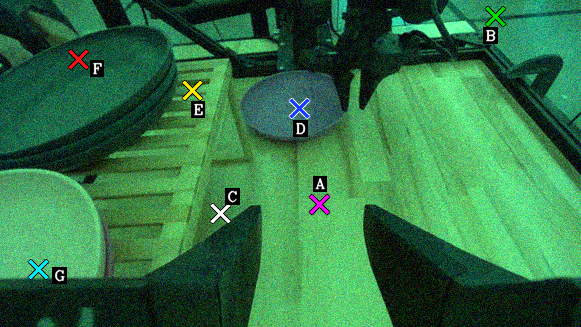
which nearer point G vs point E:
Point G.
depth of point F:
31.0 cm.
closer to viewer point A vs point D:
Point A.
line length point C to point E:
17.5 cm.
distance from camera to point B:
266.5 cm.
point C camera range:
41.3 cm.
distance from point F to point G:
22.9 cm.
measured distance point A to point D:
21.8 cm.
